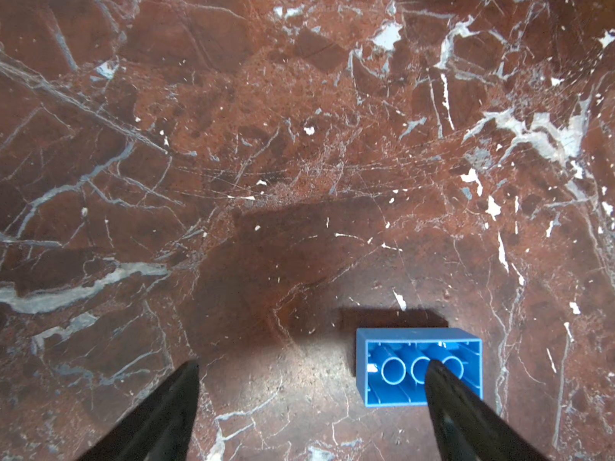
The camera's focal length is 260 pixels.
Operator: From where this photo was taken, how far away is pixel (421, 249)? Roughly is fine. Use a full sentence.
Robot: From the viewpoint of this photo, pixel (421, 249) is 6 in away.
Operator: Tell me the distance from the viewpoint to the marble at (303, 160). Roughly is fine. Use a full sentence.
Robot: From where the picture was taken, the marble at (303, 160) is about 6 in away.
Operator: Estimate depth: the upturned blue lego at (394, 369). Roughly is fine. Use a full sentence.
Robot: The upturned blue lego at (394, 369) is at a depth of 5 in.
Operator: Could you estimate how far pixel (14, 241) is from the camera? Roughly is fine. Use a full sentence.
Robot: Pixel (14, 241) has a depth from the camera of 6 in.
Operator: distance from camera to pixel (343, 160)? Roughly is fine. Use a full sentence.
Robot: Looking through the camera, pixel (343, 160) is about 6 in away.
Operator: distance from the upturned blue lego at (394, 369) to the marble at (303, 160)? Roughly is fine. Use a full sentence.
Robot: The estimated distance from the marble at (303, 160) to the upturned blue lego at (394, 369) is 5 in.
